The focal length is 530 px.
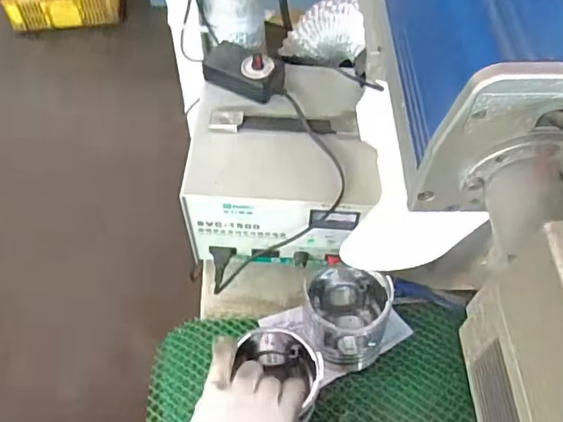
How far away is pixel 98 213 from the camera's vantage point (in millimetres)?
1288

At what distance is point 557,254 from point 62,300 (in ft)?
4.327

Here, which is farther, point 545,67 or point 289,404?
point 289,404

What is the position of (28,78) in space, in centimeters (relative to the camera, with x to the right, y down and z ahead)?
(-95.5, -50.0, 197.7)

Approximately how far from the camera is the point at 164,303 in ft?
4.247

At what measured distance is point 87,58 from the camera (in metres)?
2.079

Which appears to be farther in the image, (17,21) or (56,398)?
(17,21)

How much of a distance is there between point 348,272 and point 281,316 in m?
0.098

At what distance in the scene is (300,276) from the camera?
65.0 cm

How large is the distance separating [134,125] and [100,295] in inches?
44.14

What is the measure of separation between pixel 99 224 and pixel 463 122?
1.176 m

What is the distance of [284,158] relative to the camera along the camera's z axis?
553mm

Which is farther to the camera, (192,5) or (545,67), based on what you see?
(192,5)

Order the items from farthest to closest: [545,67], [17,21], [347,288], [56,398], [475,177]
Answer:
[17,21] → [56,398] → [347,288] → [475,177] → [545,67]

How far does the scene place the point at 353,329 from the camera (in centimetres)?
54.3

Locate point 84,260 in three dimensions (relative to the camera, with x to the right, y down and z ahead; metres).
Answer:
(-0.487, 0.122, 1.301)

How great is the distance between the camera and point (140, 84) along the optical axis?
7.244 feet

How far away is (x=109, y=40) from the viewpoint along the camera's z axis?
2089 millimetres

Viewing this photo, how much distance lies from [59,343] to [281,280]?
876 mm

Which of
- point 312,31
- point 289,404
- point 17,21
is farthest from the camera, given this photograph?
point 17,21

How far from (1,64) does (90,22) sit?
1.168 ft

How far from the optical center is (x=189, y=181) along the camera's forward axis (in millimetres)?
549

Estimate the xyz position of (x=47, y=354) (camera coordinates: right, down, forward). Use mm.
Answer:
(-575, 352, 1286)
